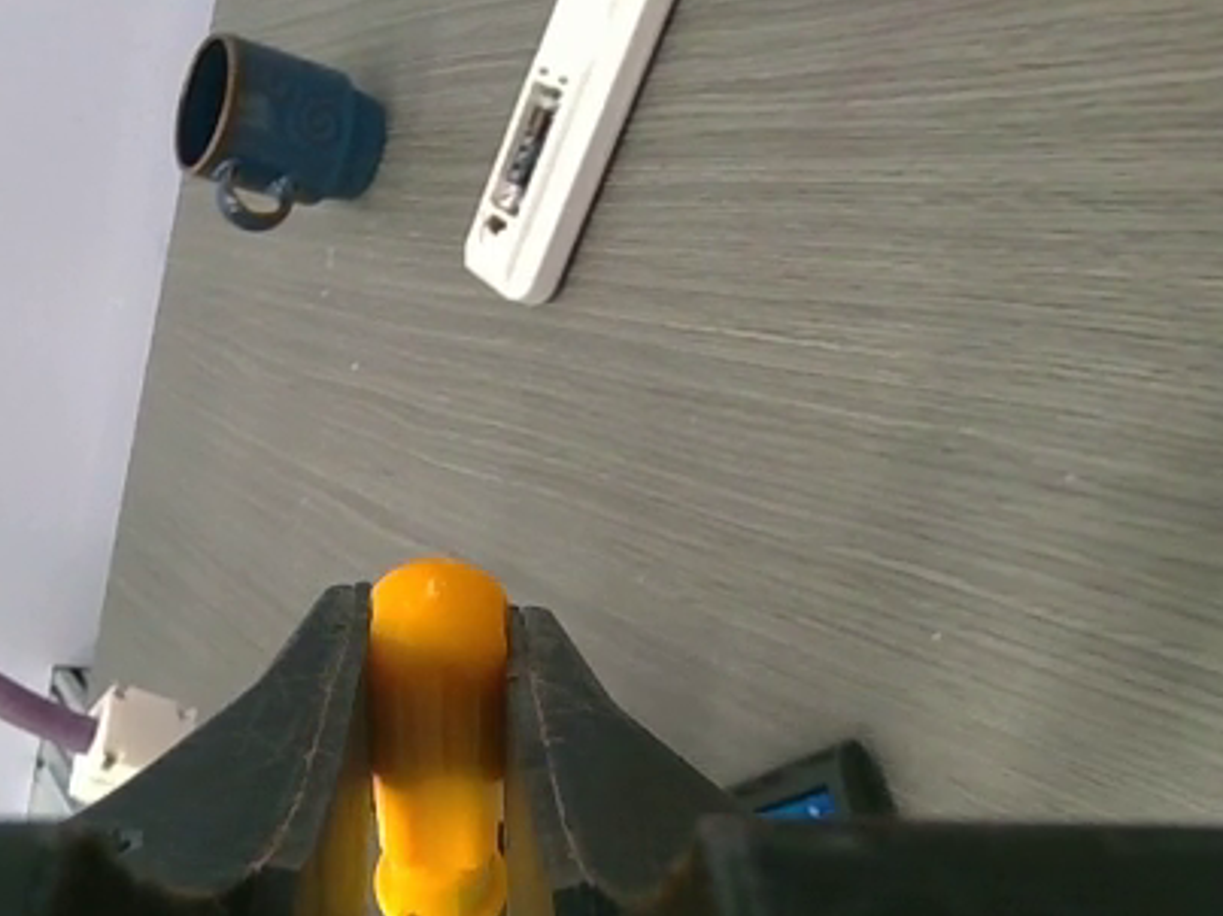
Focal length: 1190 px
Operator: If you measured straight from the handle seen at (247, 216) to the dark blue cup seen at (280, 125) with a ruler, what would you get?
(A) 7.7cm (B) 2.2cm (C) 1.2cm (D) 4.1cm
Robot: D
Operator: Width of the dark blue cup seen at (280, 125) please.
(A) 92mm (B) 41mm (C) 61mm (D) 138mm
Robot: A
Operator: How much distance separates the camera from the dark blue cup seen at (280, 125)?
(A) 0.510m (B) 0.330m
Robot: A
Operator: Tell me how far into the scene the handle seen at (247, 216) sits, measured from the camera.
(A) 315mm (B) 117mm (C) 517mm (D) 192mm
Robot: C
